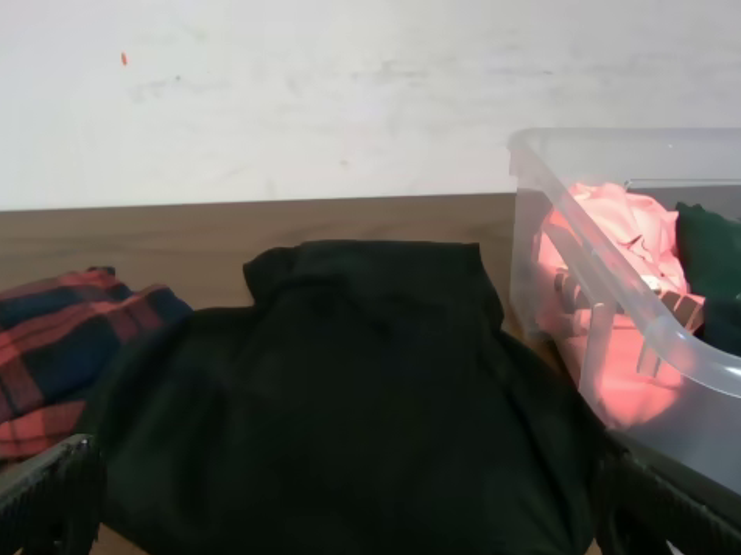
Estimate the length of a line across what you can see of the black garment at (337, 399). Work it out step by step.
Actual span: about 26.7 cm
Edges: (92, 399), (579, 399)
Span in pixels = 579 - 92 = 487 px
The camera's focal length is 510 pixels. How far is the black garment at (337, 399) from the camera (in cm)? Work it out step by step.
Distance = focal length * actual span / span in pixels = 510 * 26.7 / 487 = 28.0 cm
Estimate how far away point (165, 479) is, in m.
0.232
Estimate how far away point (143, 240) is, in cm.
52.9
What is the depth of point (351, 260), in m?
0.390
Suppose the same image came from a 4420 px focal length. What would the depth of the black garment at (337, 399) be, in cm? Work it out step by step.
Distance = focal length * actual span / span in pixels = 4420 * 26.7 / 487 = 242.3 cm
